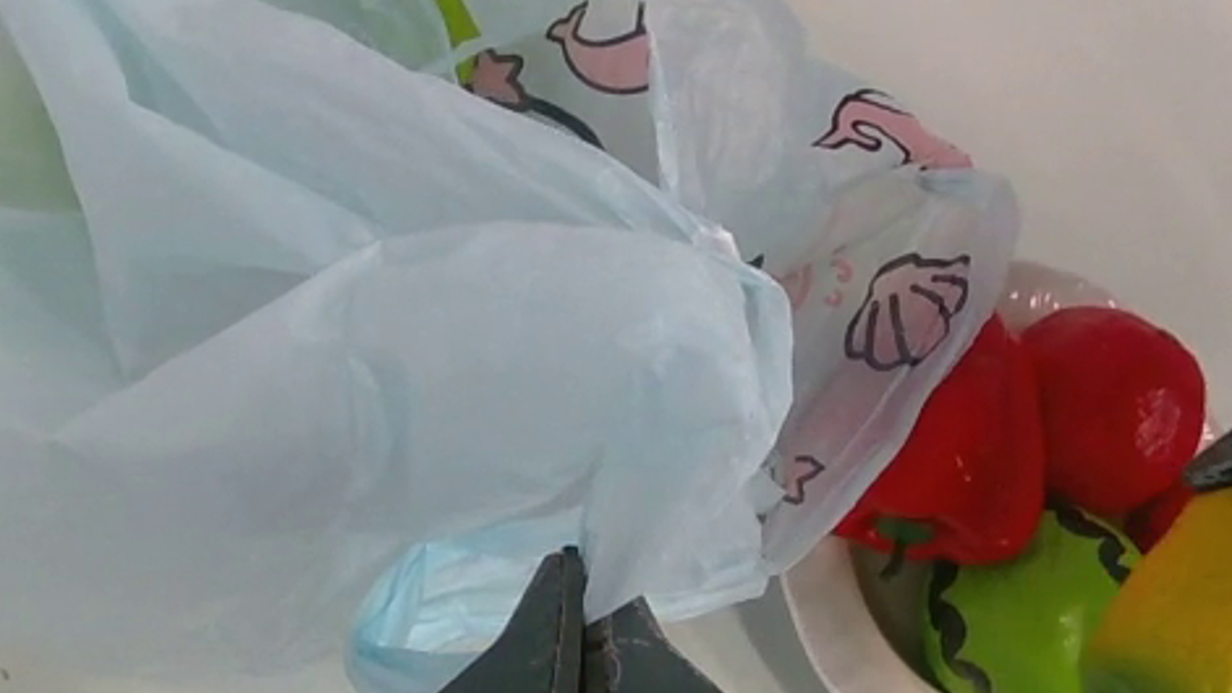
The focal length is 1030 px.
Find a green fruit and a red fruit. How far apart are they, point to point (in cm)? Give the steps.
Green fruit: at (1008, 626), depth ≈ 33.1 cm
Red fruit: at (1123, 396), depth ≈ 34.9 cm
Offset across the image ≈ 8.9 cm
Depth offset = 34.9 − 33.1 = 1.8 cm
Total distance = √(offset across the image² + depth offset²) = √(8.9² + 1.8²) = 9.1 cm
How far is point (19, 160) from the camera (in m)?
0.34
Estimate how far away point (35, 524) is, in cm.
32.5
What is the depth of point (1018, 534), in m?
0.33
